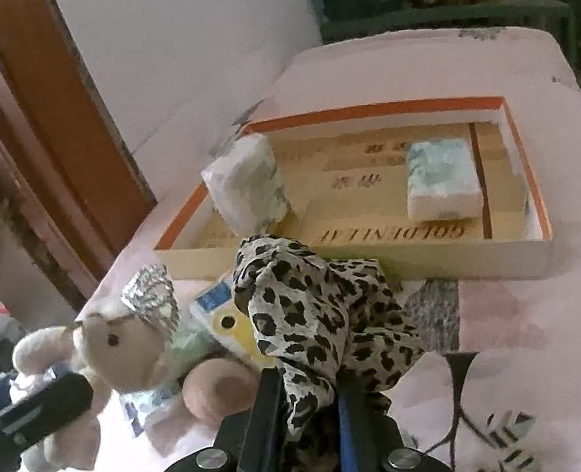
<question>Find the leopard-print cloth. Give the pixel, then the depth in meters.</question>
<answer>313,313, 0.117 meters</answer>
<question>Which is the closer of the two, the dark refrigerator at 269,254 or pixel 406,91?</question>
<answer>I can't spot any dark refrigerator.</answer>
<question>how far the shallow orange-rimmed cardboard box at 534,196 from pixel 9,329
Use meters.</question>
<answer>Somewhere around 1.635 meters.</answer>
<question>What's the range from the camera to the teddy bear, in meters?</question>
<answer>Close to 0.148 meters.</answer>
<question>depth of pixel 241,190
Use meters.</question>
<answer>Pixel 241,190 sits about 0.294 meters away.</answer>
